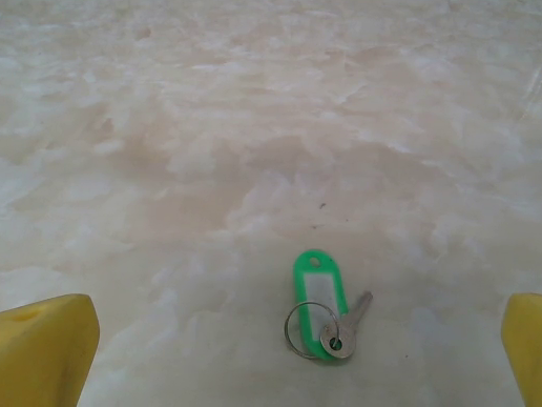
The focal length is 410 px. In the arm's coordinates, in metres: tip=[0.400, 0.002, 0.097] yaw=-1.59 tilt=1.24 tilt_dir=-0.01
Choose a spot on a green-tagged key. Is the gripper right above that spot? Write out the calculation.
Green-tagged key: pixel (319, 290)
Where the gripper would land: below the picture
Gap right in the picture: about 0.007 m
Gap up in the picture: about 0.047 m
Picture right, in the arm's axes = (cos(yaw), sin(yaw)) = (cos(-1.59), sin(-1.59)) = (-0.019, -1.000)
Picture up, in the arm's axes = (-sin(yaw), cos(yaw)) = (1.000, -0.019)
Move = gap right * picture right + gap up * picture up = 0.007 * (-0.019, -1.000) + 0.047 * (1.000, -0.019) = (0.047, -0.008) m
Goal = tip + move = (0.400, 0.002) + (0.047, -0.008) = (0.447, -0.006) m
Distance to move = sqrt(0.047^2 + (-0.008)^2) = 0.048 m
Lined up (within 0.02 m)? 0.048 >= 0.02, so no
